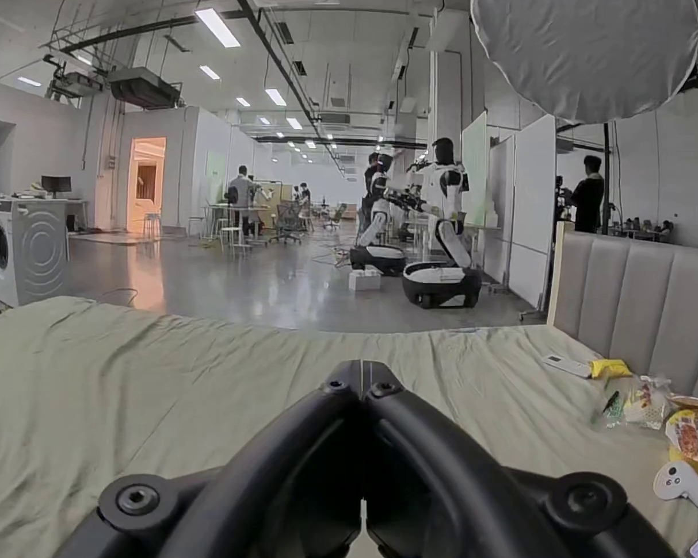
Operator: Work out which of the surface at (x=175, y=151) and the surface at (x=341, y=297) is closer to the camera.
Robot: The surface at (x=341, y=297).
Operator: quick check: the surface at (x=386, y=300) or the surface at (x=195, y=130) closer to cam?
Robot: The surface at (x=386, y=300).
Operator: Camera-to-surface at (x=149, y=262) range?
Robot: About 4.15 meters.
Operator: Which of these two is further from the camera: the surface at (x=350, y=170), the surface at (x=155, y=352)?
Robot: The surface at (x=350, y=170).
Operator: I need the actual distance from the surface at (x=149, y=262) to the surface at (x=350, y=170), not the on-screen one.
Robot: About 4.73 meters.
